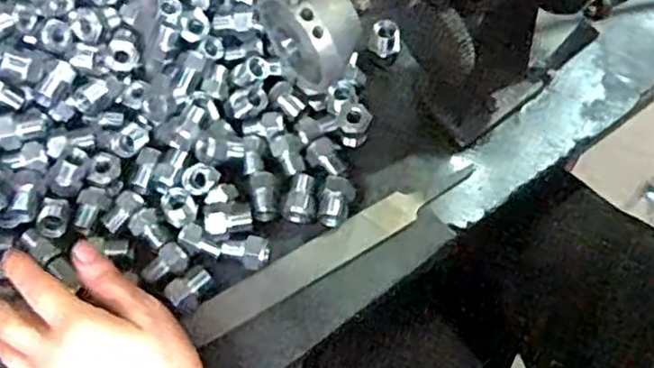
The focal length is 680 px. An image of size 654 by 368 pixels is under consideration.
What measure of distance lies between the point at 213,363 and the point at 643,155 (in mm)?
953

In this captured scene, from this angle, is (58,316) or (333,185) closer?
(58,316)

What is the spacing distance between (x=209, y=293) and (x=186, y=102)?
0.136 meters

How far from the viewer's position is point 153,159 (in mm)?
457

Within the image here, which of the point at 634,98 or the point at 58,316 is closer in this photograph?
the point at 58,316

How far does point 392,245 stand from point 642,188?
832 millimetres

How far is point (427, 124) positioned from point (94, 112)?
0.235 m

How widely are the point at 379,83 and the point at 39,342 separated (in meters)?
0.277

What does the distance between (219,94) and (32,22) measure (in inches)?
5.20

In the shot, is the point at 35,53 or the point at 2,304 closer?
the point at 2,304

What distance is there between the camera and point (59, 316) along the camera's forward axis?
357 millimetres

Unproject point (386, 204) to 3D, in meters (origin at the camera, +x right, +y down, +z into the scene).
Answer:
(0.039, 0.014, 0.454)

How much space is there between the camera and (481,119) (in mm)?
485

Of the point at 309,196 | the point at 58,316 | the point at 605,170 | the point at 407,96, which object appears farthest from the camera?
the point at 605,170

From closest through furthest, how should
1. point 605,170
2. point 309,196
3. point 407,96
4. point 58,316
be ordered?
1. point 58,316
2. point 309,196
3. point 407,96
4. point 605,170

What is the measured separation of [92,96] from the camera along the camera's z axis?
1.504 feet

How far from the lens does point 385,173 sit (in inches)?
18.51

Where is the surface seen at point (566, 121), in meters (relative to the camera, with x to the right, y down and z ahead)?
(0.173, -0.045, 0.491)

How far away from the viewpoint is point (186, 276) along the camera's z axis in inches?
16.71

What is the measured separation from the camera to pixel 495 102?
48.8 cm

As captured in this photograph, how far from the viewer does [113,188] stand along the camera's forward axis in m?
0.453

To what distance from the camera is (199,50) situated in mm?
492

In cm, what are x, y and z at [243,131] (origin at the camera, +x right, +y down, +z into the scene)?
(-5.8, -3.7, 47.2)
